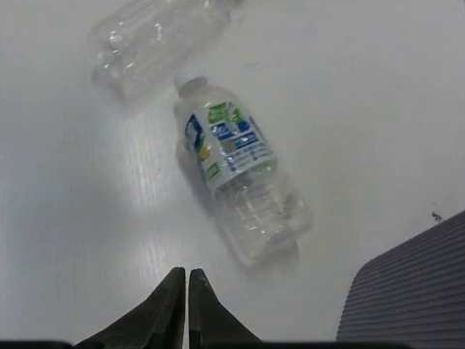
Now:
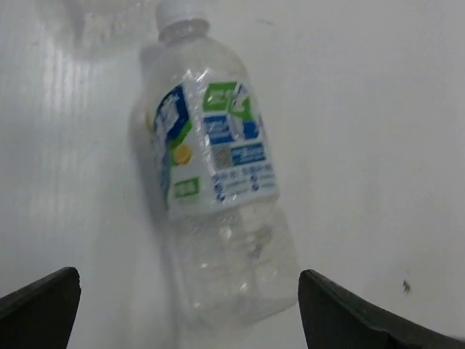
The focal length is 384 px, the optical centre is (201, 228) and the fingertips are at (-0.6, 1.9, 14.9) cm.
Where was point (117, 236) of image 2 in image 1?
[184, 221]
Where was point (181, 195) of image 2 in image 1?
[211, 176]
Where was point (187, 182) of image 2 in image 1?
[212, 167]
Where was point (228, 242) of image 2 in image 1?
[247, 196]
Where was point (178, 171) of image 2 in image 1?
[205, 163]
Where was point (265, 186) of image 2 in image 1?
[262, 156]
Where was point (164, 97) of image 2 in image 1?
[186, 125]
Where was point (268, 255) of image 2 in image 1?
[279, 199]
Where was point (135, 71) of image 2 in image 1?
[173, 122]
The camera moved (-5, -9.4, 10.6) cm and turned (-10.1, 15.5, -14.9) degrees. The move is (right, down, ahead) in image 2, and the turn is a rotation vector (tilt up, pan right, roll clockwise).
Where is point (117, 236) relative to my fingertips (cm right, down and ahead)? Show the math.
Match in image 1: (184, 221)
Lens distortion: small
Corrected for the turn = (184, 221) rotated by (10.1, -15.5, 14.9) degrees = (87, 132)
Disparity in y = 132 - 236 = -104 px
Pixels from centre = 132 - 228 = -96 px
Depth = (focal length * move down - pixels from centre * move ahead) / disparity = (384 * (-9.4) - (-96) * 10.6) / (-104) = (-3609.6 - (-1017.6)) / (-104) = -2592 / (-104) = 24.9 cm
Right of the camera = (x - centre x) * depth / focal length = (117 - 201) * 24.9 / 384 = -5.4 cm
Down from the camera = (y - centre y) * depth / focal length = (236 - 228) * 24.9 / 384 = 0.5 cm
Offset = (right, down, depth) - fingertips = (-5.4, 0.5, 24.9) - (-0.6, 1.9, 14.9) = (-4.8, -1.4, 10.0) cm
Would the fingertips close on that exact spot? no
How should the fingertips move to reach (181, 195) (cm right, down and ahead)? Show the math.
Match in image 1: (211, 176)
Lens distortion: small
Corrected for the turn = (211, 176) rotated by (10.1, -15.5, 14.9) degrees = (128, 93)
Disparity in y = 93 - 195 = -102 px
Pixels from centre = 93 - 228 = -135 px
Depth = (focal length * move down - pixels from centre * move ahead) / disparity = (384 * (-9.4) - (-135) * 10.6) / (-102) = (-3609.6 - (-1431)) / (-102) = -2178.6 / (-102) = 21.4 cm
Right of the camera = (x - centre x) * depth / focal length = (181 - 201) * 21.4 / 384 = -1.1 cm
Down from the camera = (y - centre y) * depth / focal length = (195 - 228) * 21.4 / 384 = -1.8 cm
Offset = (right, down, depth) - fingertips = (-1.1, -1.8, 21.4) - (-0.6, 1.9, 14.9) = (-0.5, -3.7, 6.5) cm
Would the fingertips close on that exact spot? no
